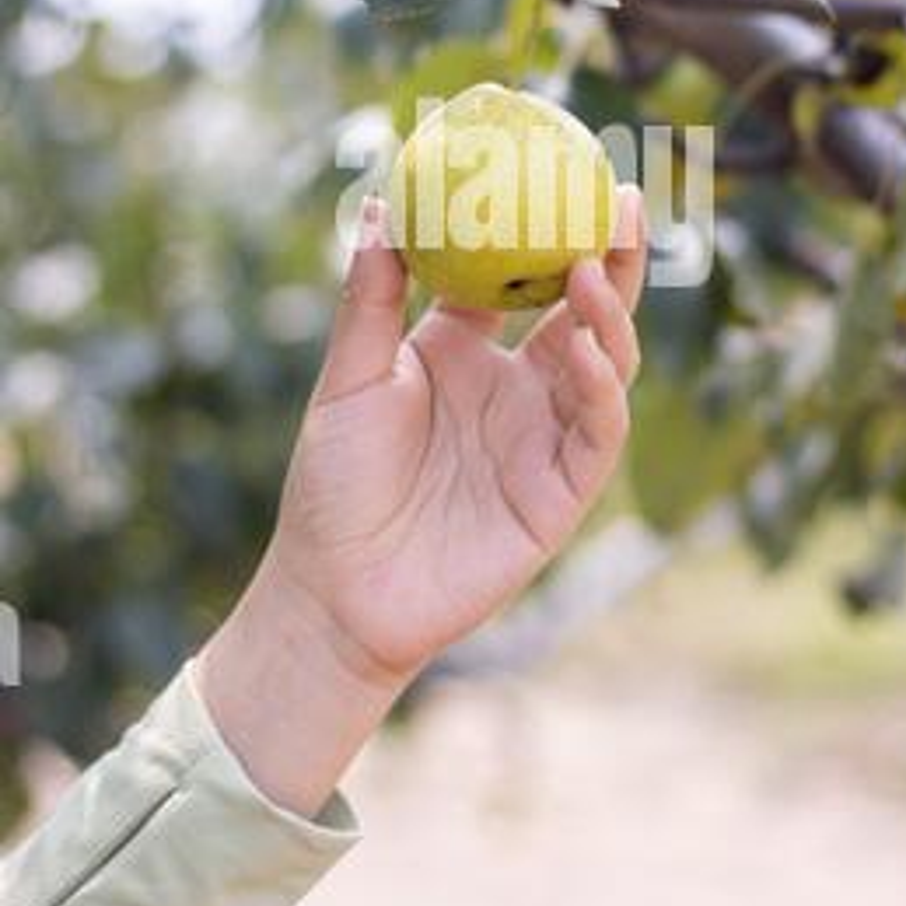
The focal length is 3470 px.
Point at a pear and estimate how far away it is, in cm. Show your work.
Location: (501, 197)
Edge pixels: (404, 253), (599, 145)
Size in the image = sqrt((599 - 404)^2 + (253 - 145)^2) = 223 px
Physical size ≈ 7.0 cm
Depth = focal length * physical size / size in the image = 3470 * 7.0 / 223 = 108.9 cm
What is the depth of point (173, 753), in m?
1.17
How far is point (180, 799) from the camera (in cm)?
115.6
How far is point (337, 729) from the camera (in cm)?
116.7
